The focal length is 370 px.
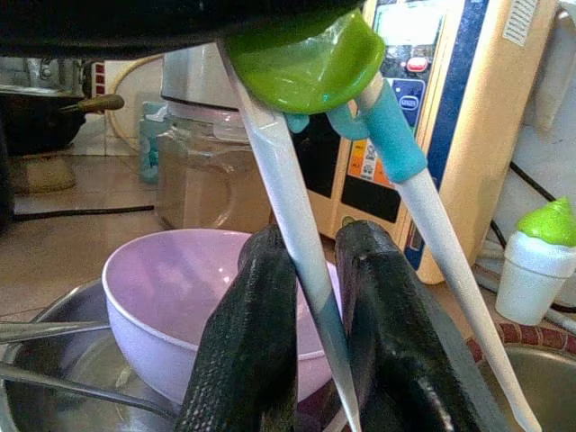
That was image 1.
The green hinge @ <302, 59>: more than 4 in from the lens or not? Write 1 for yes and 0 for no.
0
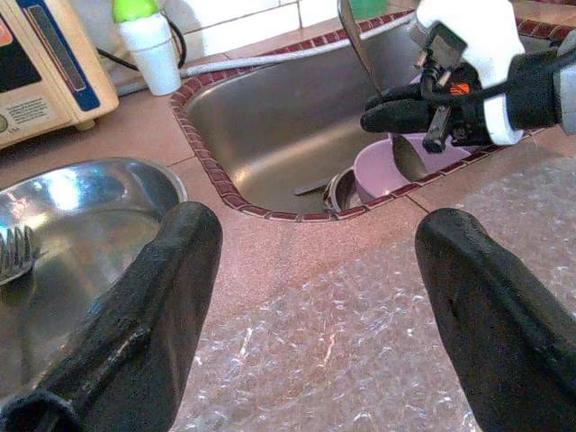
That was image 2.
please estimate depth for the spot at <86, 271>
9.0 in
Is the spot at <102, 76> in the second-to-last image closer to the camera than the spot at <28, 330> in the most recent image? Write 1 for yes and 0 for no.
0
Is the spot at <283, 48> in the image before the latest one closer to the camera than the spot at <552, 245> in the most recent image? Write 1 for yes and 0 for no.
1
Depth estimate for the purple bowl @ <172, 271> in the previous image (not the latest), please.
9.4 in
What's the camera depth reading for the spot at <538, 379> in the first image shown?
12.2 in
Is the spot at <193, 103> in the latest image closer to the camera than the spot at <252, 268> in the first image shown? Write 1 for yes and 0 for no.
0
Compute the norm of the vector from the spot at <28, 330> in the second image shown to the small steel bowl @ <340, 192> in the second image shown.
13.1 in
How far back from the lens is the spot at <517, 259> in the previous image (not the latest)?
12.8 in
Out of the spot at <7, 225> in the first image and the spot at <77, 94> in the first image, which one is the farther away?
the spot at <77, 94> in the first image
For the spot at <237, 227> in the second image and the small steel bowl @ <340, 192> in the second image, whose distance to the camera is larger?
the small steel bowl @ <340, 192> in the second image
